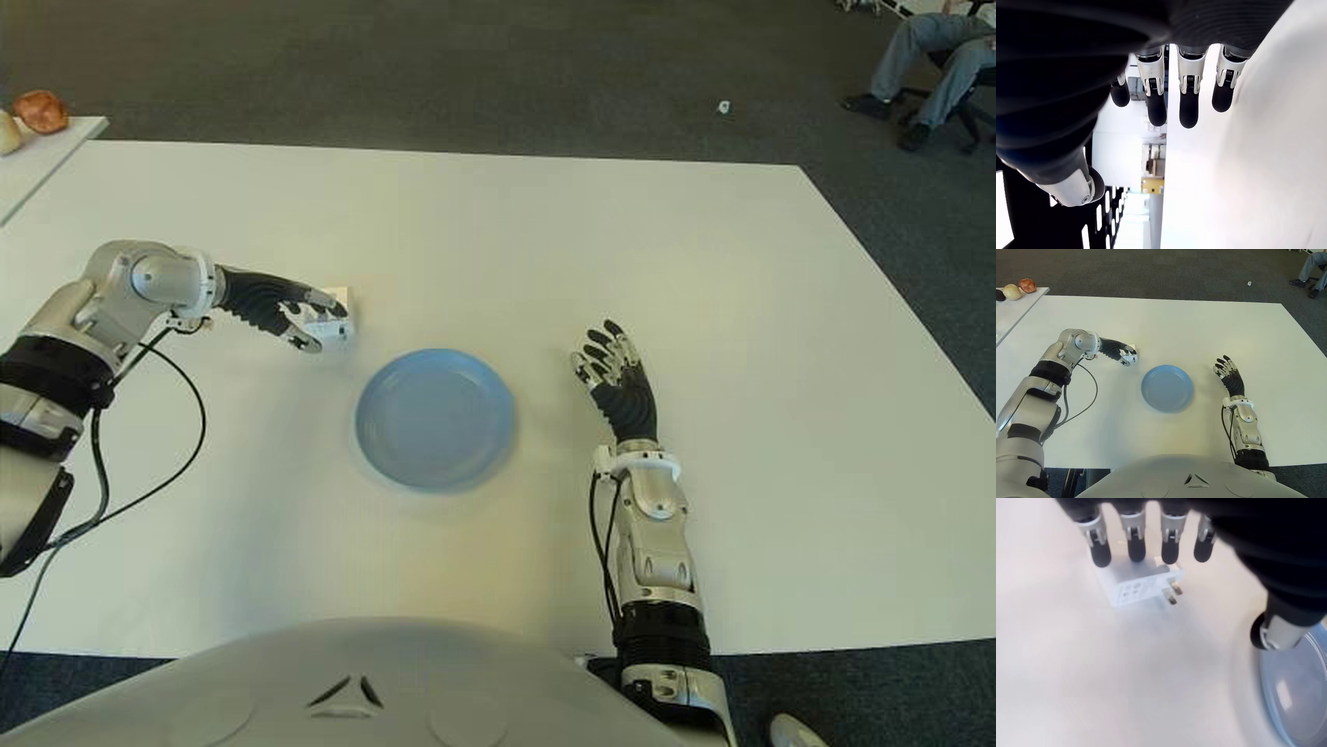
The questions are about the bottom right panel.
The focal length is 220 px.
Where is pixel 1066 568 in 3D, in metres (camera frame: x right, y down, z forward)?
(-0.085, -0.050, 0.176)

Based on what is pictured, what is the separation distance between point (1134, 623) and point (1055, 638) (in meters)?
0.063

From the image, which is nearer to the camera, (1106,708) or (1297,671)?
(1106,708)

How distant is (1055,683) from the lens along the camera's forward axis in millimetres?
130

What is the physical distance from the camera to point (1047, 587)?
0.533 feet

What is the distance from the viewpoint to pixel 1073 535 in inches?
7.78

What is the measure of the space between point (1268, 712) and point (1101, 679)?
0.481ft

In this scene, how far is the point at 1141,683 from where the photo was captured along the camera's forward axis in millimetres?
148

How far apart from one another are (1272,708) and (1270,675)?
0.031 meters

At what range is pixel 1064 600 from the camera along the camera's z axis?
0.161 meters

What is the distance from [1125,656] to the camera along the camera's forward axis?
0.155m

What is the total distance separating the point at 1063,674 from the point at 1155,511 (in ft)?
0.762

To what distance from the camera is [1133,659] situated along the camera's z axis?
15.5 cm

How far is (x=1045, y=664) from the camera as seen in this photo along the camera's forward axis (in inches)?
5.28

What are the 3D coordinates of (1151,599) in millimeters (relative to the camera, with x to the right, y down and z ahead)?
(-7, -20, 182)

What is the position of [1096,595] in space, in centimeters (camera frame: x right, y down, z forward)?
(-5.2, -2.3, 17.2)

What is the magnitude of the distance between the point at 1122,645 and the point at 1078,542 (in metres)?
0.120

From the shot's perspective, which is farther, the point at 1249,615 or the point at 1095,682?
the point at 1249,615

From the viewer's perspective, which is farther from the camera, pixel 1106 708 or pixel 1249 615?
pixel 1249 615

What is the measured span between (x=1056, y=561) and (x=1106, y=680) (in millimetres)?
118

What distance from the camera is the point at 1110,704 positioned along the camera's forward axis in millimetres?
135
